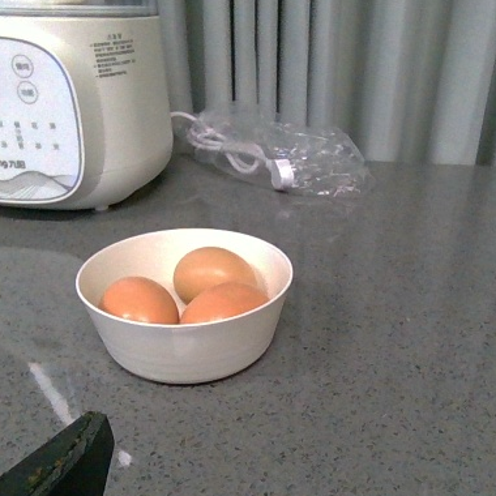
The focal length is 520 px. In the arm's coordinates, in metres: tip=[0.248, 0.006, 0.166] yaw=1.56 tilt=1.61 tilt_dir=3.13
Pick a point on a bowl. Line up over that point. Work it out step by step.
Bowl: pixel (201, 351)
Going straight down, the gripper lands: below the picture
Gap right in the picture: about -0.043 m
Gap up in the picture: about 0.139 m
Picture right, in the arm's axes = (cos(yaw), sin(yaw)) = (cos(1.56), sin(1.56)) = (0.011, 1.000)
Picture up, in the arm's axes = (-sin(yaw), cos(yaw)) = (-1.000, 0.011)
Move = gap right * picture right + gap up * picture up = -0.043 * (0.011, 1.000) + 0.139 * (-1.000, 0.011) = (-0.139, -0.041) m
Target = tip + move = (0.248, 0.006) + (-0.139, -0.041) = (0.109, -0.035) m
Distance to move = sqrt((-0.139)^2 + (-0.041)^2) = 0.145 m
Lined up before moving (within 0.02 m)? 0.145 >= 0.02, so no
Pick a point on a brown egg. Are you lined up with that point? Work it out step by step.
Brown egg: pixel (137, 299)
Going straight down, the gripper lands: below the picture
Gap right in the picture: about -0.079 m
Gap up in the picture: about 0.165 m
Picture right, in the arm's axes = (cos(yaw), sin(yaw)) = (cos(1.56), sin(1.56)) = (0.011, 1.000)
Picture up, in the arm's axes = (-sin(yaw), cos(yaw)) = (-1.000, 0.011)
Move = gap right * picture right + gap up * picture up = -0.079 * (0.011, 1.000) + 0.165 * (-1.000, 0.011) = (-0.166, -0.077) m
Target = tip + move = (0.248, 0.006) + (-0.166, -0.077) = (0.082, -0.071) m
Distance to move = sqrt((-0.166)^2 + (-0.077)^2) = 0.183 m
Lined up (within 0.02 m)? 0.183 >= 0.02, so no
